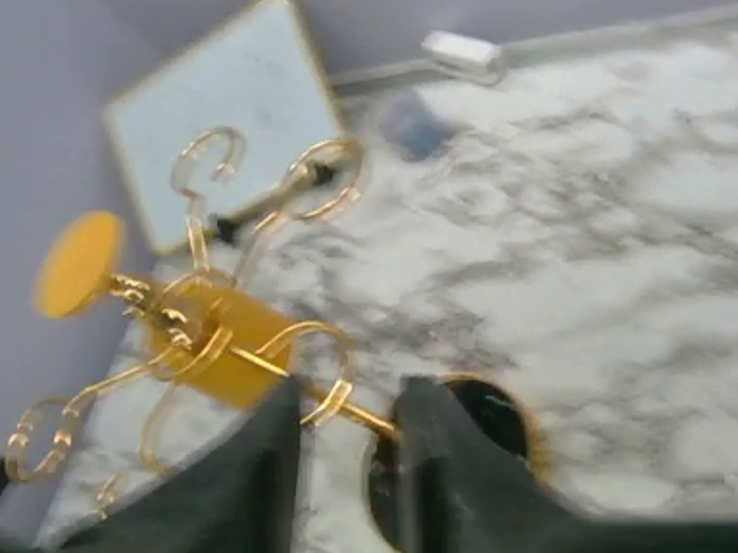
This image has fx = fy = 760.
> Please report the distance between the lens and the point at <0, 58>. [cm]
88.3 cm.
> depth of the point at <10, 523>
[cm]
Its depth is about 87.7 cm.
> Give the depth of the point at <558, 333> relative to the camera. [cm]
Approximately 60.8 cm.
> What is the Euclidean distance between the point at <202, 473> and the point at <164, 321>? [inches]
It comes to 12.0 in.
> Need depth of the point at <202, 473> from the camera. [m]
0.094 m, roughly.
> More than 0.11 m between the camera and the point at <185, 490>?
No
